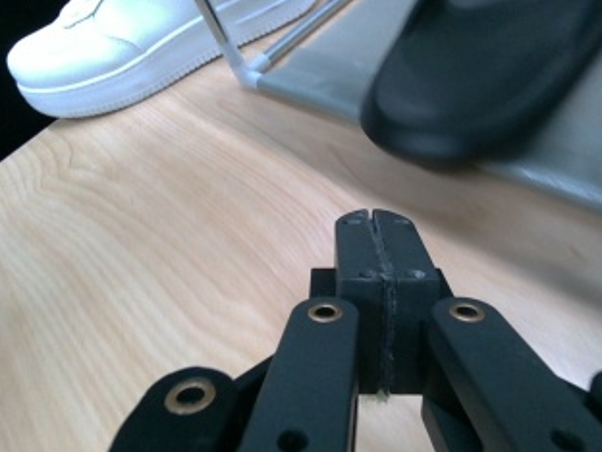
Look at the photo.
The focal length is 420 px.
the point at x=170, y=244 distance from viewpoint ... 23.9 cm.
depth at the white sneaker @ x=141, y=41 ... 33.5 cm.
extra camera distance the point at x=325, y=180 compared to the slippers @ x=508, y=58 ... 5.0 cm.
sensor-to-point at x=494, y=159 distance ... 18.3 cm.
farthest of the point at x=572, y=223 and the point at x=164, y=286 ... The point at x=164, y=286.
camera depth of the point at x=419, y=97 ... 18.0 cm.
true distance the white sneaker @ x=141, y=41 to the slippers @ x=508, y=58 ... 27.6 cm.
